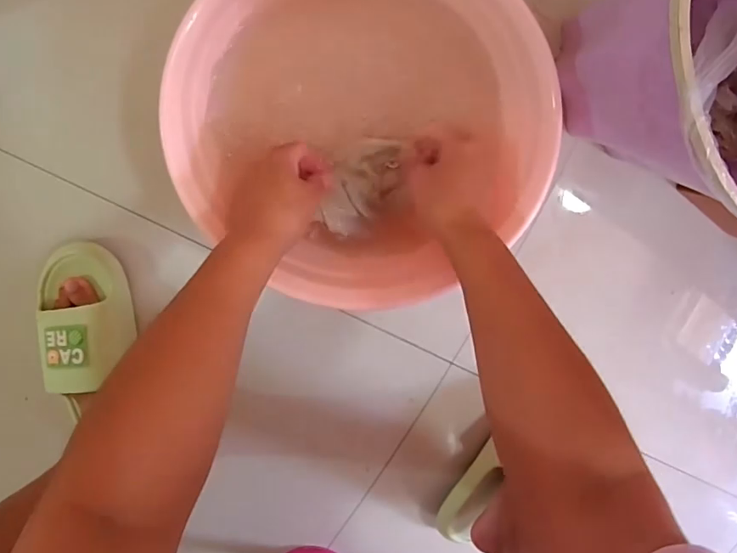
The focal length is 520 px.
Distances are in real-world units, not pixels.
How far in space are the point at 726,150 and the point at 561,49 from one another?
215 millimetres

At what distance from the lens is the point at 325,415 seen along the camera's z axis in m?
0.58

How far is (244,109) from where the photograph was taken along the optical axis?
44.1cm

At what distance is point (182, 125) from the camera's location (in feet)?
1.28

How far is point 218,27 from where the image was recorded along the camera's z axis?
1.232 ft

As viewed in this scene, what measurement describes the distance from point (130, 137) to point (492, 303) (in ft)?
1.27

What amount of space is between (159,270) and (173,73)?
0.21 m

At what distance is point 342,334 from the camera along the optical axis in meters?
0.56

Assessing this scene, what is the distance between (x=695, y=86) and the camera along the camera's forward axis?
0.25 meters

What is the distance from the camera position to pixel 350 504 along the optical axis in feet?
1.98

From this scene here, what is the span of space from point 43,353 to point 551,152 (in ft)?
1.70

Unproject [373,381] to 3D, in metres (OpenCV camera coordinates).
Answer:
(0.005, 0.116, 0.568)

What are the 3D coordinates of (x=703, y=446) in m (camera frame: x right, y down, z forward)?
(0.563, 0.269, 0.703)

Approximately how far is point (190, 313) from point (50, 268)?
0.29 meters

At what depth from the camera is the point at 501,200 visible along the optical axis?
0.45 meters

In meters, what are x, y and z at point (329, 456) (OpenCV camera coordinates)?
(-0.045, 0.213, 0.590)

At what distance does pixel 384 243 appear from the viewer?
478 millimetres
